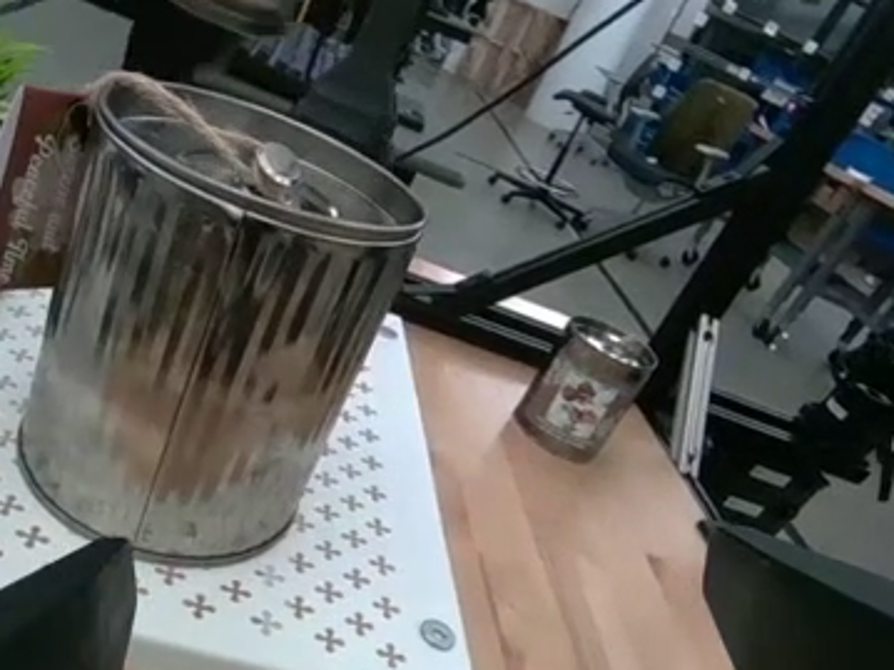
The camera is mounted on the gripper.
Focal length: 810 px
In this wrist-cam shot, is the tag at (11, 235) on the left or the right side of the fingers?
left

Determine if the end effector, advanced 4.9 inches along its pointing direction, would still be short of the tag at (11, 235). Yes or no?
No.

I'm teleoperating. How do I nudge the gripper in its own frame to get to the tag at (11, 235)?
Left by 3.4 inches, up by 1.3 inches, forward by 3.6 inches.

